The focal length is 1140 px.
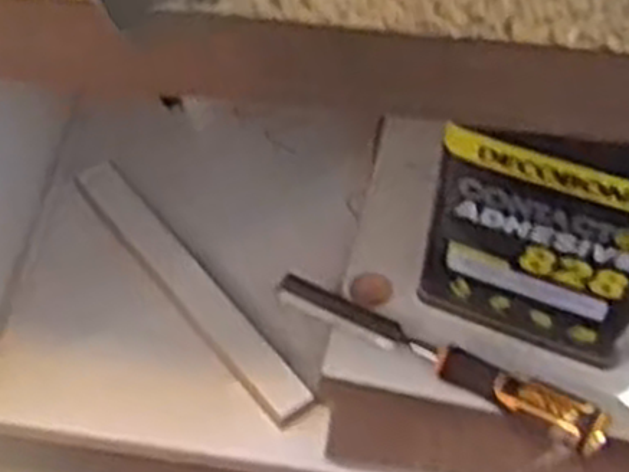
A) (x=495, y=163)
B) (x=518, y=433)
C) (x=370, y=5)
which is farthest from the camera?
(x=518, y=433)

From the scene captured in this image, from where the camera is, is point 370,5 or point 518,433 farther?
point 518,433

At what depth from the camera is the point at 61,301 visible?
3.236 feet

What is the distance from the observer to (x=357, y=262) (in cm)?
100.1

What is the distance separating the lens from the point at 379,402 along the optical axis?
35.83 inches

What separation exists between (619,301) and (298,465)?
0.271m

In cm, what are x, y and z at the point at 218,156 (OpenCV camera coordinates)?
(-9.3, -7.6, 108.7)

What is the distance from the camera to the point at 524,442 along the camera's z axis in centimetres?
88.4

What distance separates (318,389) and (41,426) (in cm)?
23.3

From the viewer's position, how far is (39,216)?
1.029m

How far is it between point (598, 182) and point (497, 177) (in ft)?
0.223

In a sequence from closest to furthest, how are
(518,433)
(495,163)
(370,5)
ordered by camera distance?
(370,5) < (495,163) < (518,433)

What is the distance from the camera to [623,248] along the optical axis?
0.799 m

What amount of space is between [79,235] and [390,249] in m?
0.280

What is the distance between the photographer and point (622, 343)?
920 mm

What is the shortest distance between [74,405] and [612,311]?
0.432 meters

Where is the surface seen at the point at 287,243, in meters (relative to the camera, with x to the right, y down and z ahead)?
(-0.026, 0.008, 1.026)

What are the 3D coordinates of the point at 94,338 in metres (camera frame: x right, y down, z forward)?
(-0.191, 0.089, 0.968)

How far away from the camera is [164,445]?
0.912 m

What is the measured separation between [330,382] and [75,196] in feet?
1.012

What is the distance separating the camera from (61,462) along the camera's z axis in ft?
3.469

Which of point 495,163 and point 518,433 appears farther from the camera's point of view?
point 518,433

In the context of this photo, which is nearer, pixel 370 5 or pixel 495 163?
pixel 370 5
